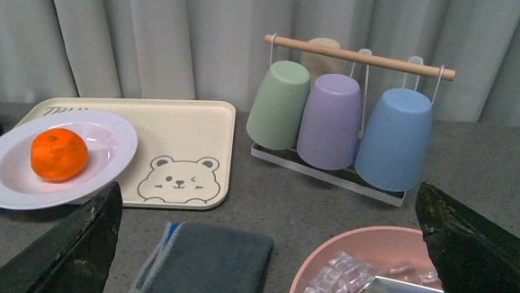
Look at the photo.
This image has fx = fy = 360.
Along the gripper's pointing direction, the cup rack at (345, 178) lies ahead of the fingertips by 0.31 m.
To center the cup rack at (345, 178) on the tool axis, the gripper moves 0.15 m right and 0.26 m down.
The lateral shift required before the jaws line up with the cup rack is 0.15 m right.
